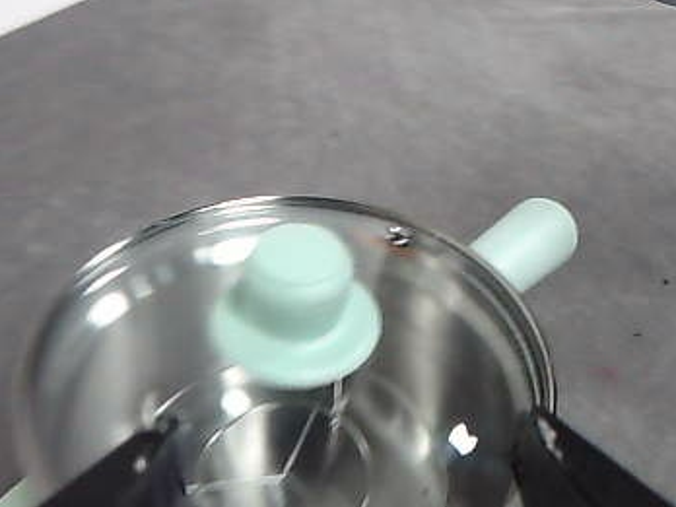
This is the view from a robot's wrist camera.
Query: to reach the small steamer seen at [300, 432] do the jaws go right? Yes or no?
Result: No
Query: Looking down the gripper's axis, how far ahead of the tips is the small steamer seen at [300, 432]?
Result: Approx. 17.9 centimetres.
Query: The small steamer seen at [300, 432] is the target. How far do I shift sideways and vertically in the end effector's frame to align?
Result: Left 2.1 centimetres, then down 11.7 centimetres.
